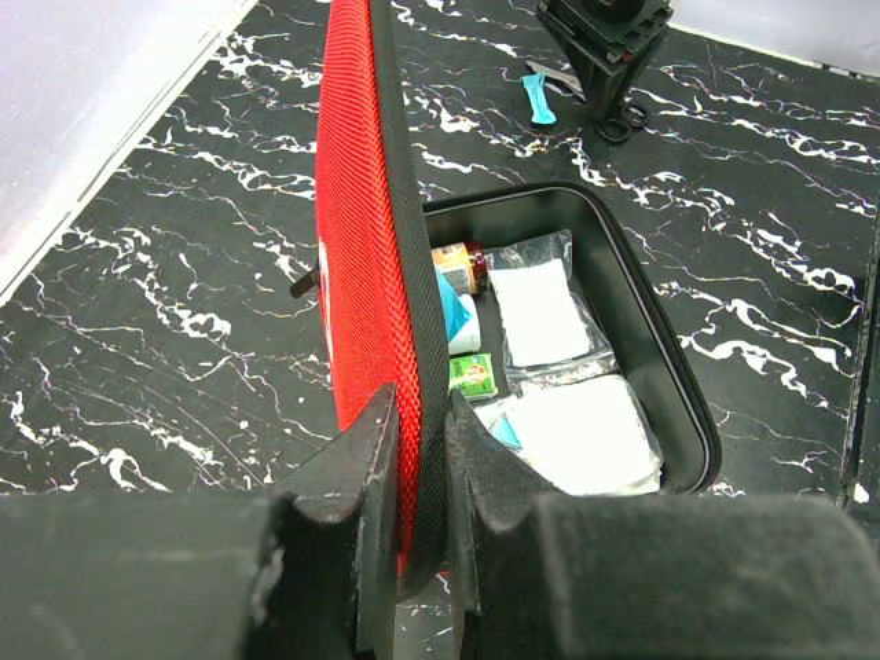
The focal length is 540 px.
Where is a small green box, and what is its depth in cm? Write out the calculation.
Pixel: (472, 377)
Endpoints: (468, 356), (475, 400)
Size in the image = √((475 - 468)² + (400 - 356)²) = 45 px
Actual size ≈ 3.4 cm
Distance = focal length × actual size / size in the image = 540 × 3.4 / 45 = 40.8 cm
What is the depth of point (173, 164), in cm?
53.5
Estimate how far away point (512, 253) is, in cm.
46.7
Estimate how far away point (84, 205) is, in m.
0.516
